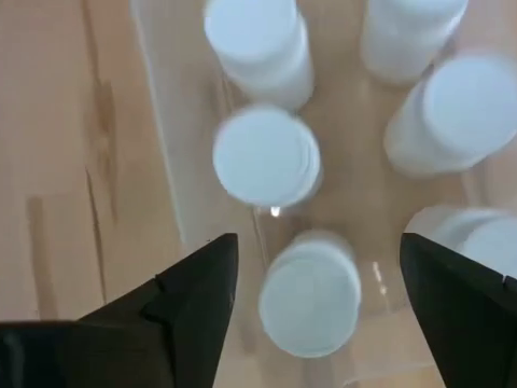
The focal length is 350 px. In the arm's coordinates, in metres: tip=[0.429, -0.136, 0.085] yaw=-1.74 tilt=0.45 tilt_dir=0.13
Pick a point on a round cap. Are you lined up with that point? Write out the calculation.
Round cap: at (474, 102)
Where the gripper would land: (332, 245)
Offset right in the image ≈ 0.049 m
Offset up in the image ≈ 0.051 m
Image right, in the arm's axes = (cos(yaw), sin(yaw)) = (cos(-1.74), sin(-1.74)) = (-0.168, -0.986)
Image up, in the arm's axes = (-sin(yaw), cos(yaw)) = (0.986, -0.168)
Move = offset right × image right + offset up × image up = 0.049 × (-0.168, -0.986) + 0.051 × (0.986, -0.168) = (0.042, -0.057) m
Goal = tip + move = (0.429, -0.136) + (0.042, -0.057) = (0.471, -0.193) m
Length of the move = √(0.042² + (-0.057)²) = 0.071 m
Lined up (within 0.02 m)? 0.071 ≥ 0.02, so no
